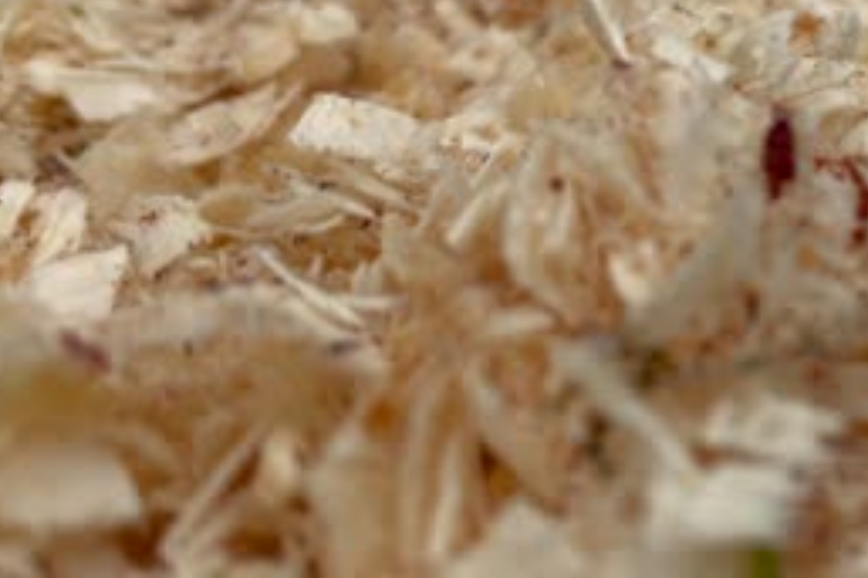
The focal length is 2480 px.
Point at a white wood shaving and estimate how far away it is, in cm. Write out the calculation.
Location: (224, 126)
Edge pixels: (163, 157), (292, 96)
Apparent size = sqrt((292 - 163)^2 + (157 - 96)^2) = 143 px
Actual size ≈ 1.2 cm
Depth = focal length * actual size / apparent size = 2480 * 1.2 / 143 = 20.8 cm
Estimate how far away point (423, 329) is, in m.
0.171
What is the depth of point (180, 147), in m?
0.207
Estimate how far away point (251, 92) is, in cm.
21.7
